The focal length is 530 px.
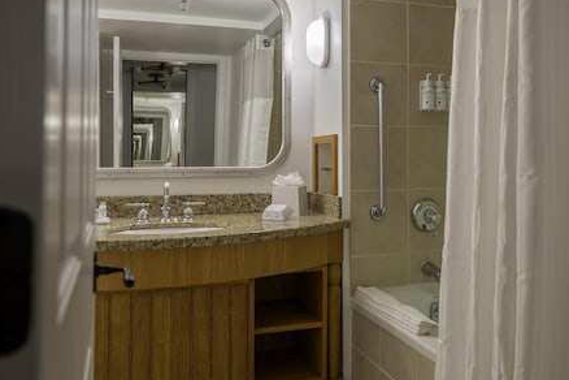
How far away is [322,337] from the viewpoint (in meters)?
2.51

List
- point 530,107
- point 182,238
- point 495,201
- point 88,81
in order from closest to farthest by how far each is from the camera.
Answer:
point 88,81 < point 530,107 < point 495,201 < point 182,238

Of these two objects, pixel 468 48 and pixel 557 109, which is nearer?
pixel 557 109

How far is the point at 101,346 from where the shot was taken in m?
2.12

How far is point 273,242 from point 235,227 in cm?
21

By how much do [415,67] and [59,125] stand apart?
2409mm

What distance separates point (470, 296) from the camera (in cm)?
144

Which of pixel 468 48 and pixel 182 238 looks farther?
pixel 182 238

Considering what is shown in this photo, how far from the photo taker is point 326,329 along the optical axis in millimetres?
2520

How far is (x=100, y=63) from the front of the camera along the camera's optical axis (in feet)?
8.88

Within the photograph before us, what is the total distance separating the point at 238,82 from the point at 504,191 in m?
1.94

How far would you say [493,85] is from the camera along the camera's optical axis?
55.8 inches

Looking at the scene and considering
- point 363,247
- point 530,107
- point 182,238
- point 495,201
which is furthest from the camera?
point 363,247

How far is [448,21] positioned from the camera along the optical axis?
108 inches

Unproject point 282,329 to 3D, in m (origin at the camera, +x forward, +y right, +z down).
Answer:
(2.43, -0.01, 0.64)

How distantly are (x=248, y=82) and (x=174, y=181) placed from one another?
68cm

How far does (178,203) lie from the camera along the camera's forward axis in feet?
9.33

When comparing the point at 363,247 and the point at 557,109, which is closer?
the point at 557,109

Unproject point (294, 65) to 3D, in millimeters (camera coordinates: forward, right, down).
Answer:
(3011, 59, -700)

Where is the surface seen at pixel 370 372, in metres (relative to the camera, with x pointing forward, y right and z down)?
(2.37, 0.39, 0.83)

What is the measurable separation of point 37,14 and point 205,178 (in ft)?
8.35

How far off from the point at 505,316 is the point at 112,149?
84.4 inches

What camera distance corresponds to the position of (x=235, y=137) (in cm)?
295
